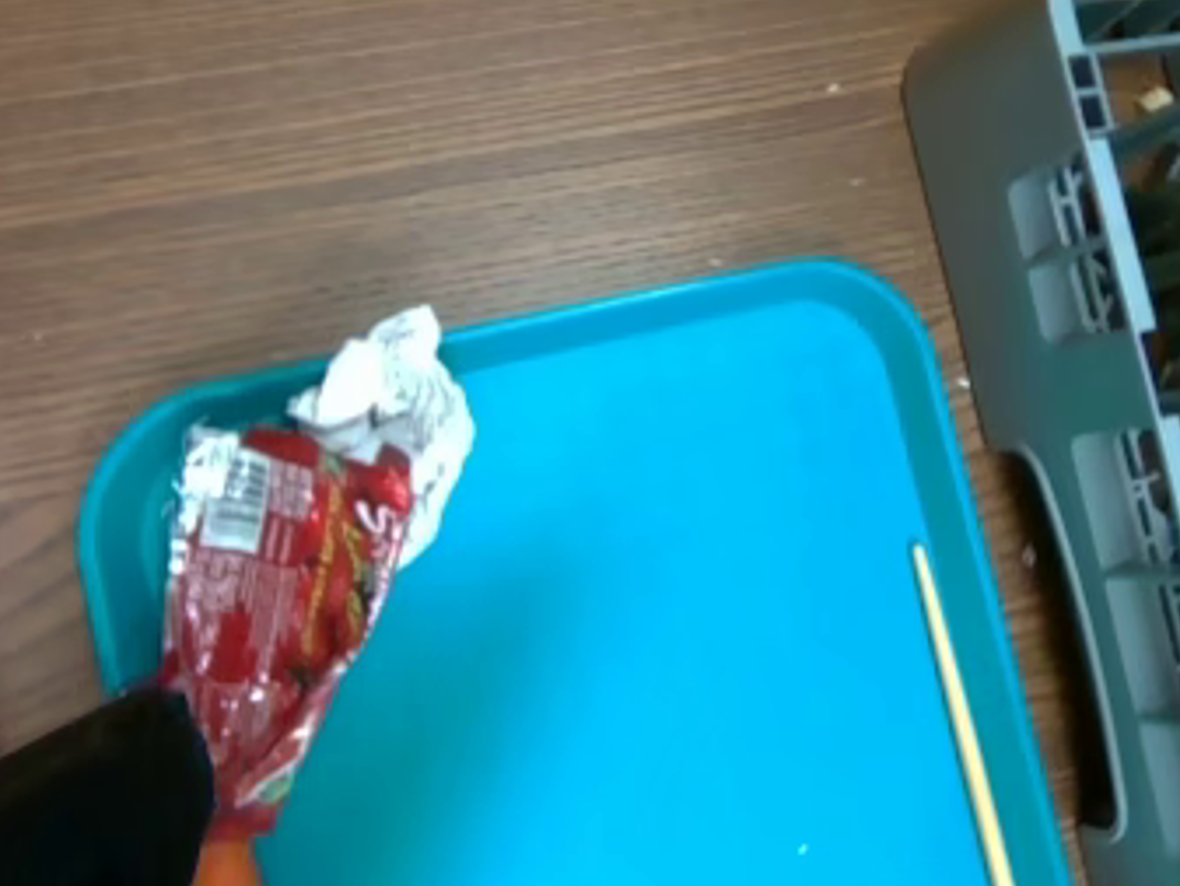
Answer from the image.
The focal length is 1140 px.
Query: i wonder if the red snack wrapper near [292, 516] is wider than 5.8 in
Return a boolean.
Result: false
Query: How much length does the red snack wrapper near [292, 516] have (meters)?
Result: 0.124 m
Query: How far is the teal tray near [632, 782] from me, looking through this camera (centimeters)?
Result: 40.4 cm
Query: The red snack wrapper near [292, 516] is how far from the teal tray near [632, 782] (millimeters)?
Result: 152 mm
